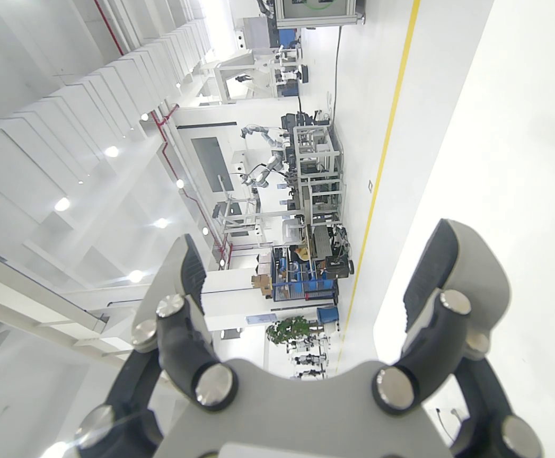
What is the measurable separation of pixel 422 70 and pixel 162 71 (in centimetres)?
469.7

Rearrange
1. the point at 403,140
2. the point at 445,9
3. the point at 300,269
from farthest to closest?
the point at 300,269 → the point at 403,140 → the point at 445,9

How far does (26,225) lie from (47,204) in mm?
283

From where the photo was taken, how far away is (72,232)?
3.588m

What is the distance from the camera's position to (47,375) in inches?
154.86

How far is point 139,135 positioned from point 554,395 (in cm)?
616.3

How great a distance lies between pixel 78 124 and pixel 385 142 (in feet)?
11.943

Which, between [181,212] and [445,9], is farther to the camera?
[181,212]

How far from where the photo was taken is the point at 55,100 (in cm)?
293.1

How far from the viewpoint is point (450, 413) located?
36.7cm

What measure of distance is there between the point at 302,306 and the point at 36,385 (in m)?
4.470

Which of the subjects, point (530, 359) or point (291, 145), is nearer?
point (530, 359)

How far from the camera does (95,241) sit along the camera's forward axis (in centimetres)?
385.2

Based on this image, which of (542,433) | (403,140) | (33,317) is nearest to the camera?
(542,433)

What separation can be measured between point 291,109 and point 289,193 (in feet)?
9.576

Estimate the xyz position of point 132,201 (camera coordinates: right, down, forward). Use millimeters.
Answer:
(-2679, -545, 4841)

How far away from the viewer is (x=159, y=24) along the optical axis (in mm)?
4734

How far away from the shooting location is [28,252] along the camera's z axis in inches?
123.01

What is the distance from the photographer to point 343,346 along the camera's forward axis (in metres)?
5.417

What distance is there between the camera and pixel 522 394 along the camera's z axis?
22.6 cm

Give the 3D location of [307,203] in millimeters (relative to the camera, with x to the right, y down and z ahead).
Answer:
(571, -462, 4229)

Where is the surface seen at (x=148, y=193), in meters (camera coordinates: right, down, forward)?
(-2.630, -0.763, 5.271)

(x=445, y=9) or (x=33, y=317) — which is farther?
(x=33, y=317)
